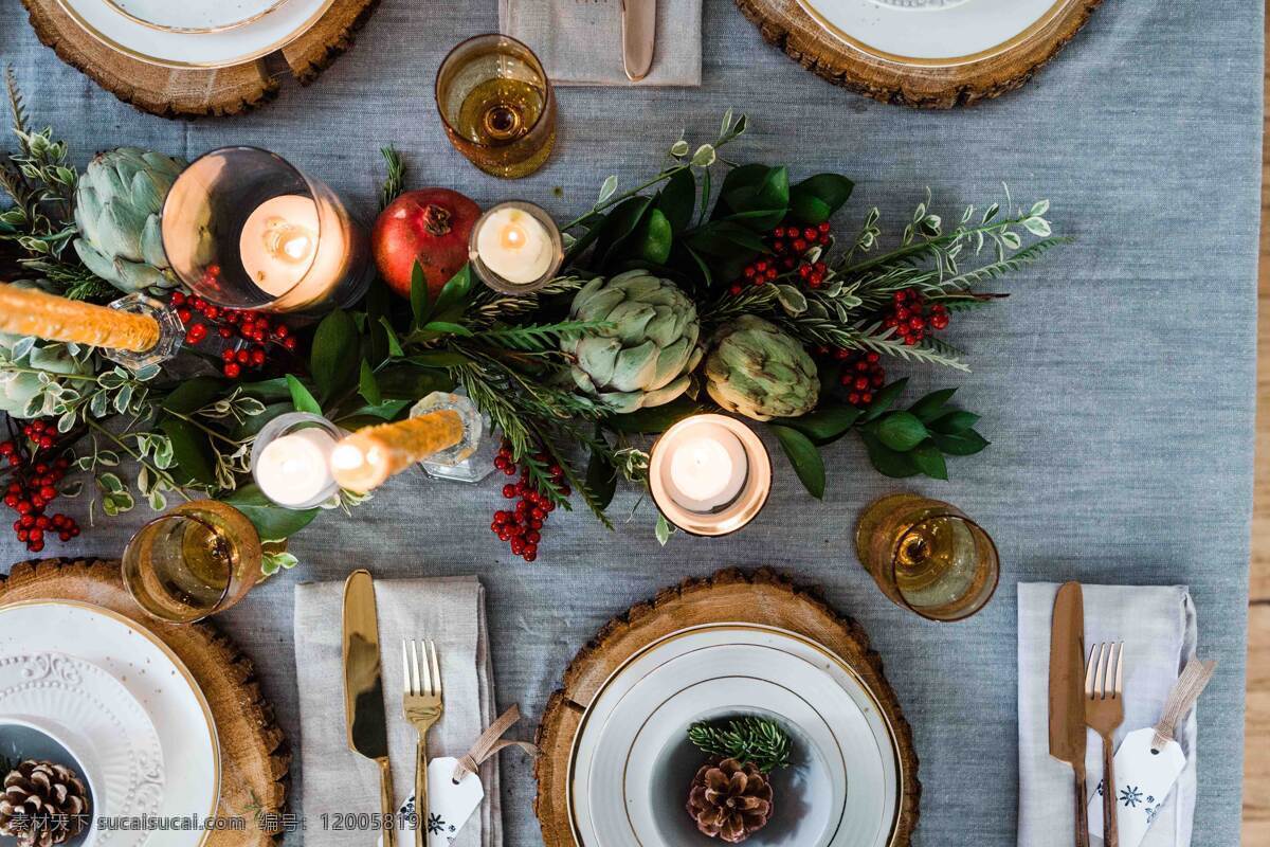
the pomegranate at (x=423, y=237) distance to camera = 76.5 cm
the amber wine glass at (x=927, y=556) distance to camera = 84.0 cm
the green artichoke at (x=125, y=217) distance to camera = 74.1 cm
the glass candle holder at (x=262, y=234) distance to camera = 75.7 cm
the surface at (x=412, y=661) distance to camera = 84.8 cm
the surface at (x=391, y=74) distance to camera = 87.0 cm
